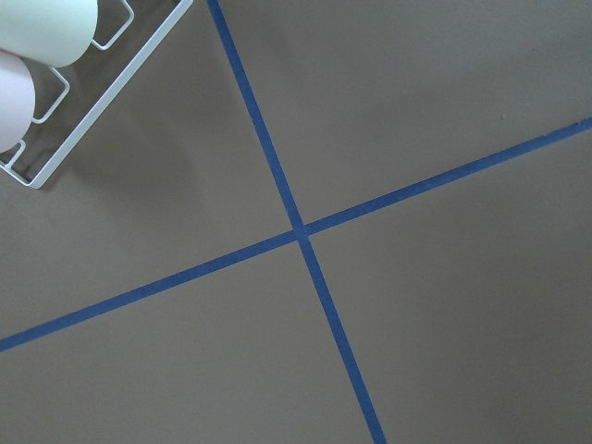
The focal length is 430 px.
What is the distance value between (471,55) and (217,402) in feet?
1.24

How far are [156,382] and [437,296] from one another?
0.25 metres

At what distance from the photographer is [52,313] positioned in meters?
0.37

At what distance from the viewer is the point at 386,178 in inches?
14.92

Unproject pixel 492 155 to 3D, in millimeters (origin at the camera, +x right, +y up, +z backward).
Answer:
(173, 61, -380)

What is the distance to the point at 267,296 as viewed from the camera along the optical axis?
0.37 m

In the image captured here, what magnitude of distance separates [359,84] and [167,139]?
0.18m

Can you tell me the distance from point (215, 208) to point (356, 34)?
0.669ft

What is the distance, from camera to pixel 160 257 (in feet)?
1.23

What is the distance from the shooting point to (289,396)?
1.187ft

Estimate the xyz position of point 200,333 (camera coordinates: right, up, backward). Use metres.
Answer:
(-0.082, -0.093, -0.368)

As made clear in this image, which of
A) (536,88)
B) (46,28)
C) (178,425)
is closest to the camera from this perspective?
(46,28)

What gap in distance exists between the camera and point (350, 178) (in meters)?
0.38

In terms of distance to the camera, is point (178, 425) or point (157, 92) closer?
point (178, 425)

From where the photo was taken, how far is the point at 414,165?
380 millimetres

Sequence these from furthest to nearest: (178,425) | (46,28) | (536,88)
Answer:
(536,88)
(178,425)
(46,28)

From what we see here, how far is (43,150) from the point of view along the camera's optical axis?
383 mm

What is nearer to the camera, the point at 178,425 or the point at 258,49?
the point at 178,425

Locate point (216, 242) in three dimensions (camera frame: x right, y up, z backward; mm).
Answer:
(-69, -16, -375)

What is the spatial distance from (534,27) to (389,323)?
0.30 meters

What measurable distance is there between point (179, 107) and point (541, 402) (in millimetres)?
402

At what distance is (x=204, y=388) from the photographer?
0.36 metres
